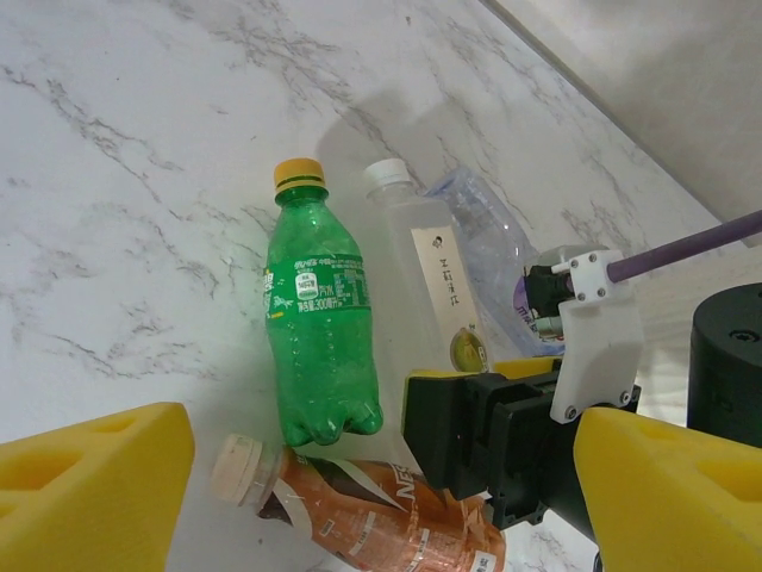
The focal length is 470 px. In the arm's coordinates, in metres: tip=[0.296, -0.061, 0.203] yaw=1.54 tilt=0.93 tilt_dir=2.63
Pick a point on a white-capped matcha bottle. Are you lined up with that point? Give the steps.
White-capped matcha bottle: at (420, 292)
Spot straight below the gripper: (198, 419)
Offset right in the picture ~ 0.112 m
Offset up in the picture ~ 0.076 m
Picture right, in the arm's axes = (cos(yaw), sin(yaw)) = (cos(1.54), sin(1.54)) = (0.031, 1.000)
Picture up, in the arm's axes = (-sin(yaw), cos(yaw)) = (-1.000, 0.031)
Move = offset right * picture right + offset up * picture up = 0.112 * (0.031, 1.000) + 0.076 * (-1.000, 0.031) = (-0.073, 0.114) m
Goal = tip + move = (0.296, -0.061) + (-0.073, 0.114) = (0.223, 0.053) m
Distance to move = sqrt((-0.073)**2 + 0.114**2) = 0.135 m
Lined up (within 0.02 m)? 0.135 >= 0.02, so no
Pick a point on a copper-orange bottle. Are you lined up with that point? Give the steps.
Copper-orange bottle: at (381, 518)
Spot straight below the gripper: (198, 419)
Offset right in the picture ~ 0.088 m
Offset up in the picture ~ -0.049 m
Picture right, in the arm's axes = (cos(yaw), sin(yaw)) = (cos(1.54), sin(1.54)) = (0.031, 1.000)
Picture up, in the arm's axes = (-sin(yaw), cos(yaw)) = (-1.000, 0.031)
Move = offset right * picture right + offset up * picture up = 0.088 * (0.031, 1.000) + (-0.049) * (-1.000, 0.031) = (0.052, 0.086) m
Goal = tip + move = (0.296, -0.061) + (0.052, 0.086) = (0.348, 0.025) m
Distance to move = sqrt(0.052**2 + 0.086**2) = 0.100 m
Lined up (within 0.02 m)? 0.100 >= 0.02, so no
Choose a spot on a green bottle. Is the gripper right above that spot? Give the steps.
Green bottle: at (313, 322)
Spot straight below the gripper: (198, 419)
Offset right in the picture ~ 0.041 m
Offset up in the picture ~ 0.049 m
Picture right, in the arm's axes = (cos(yaw), sin(yaw)) = (cos(1.54), sin(1.54)) = (0.031, 1.000)
Picture up, in the arm's axes = (-sin(yaw), cos(yaw)) = (-1.000, 0.031)
Move = offset right * picture right + offset up * picture up = 0.041 * (0.031, 1.000) + 0.049 * (-1.000, 0.031) = (-0.048, 0.043) m
Goal = tip + move = (0.296, -0.061) + (-0.048, 0.043) = (0.248, -0.018) m
Distance to move = sqrt((-0.048)**2 + 0.043**2) = 0.064 m
Lined up (within 0.02 m)? 0.064 >= 0.02, so no
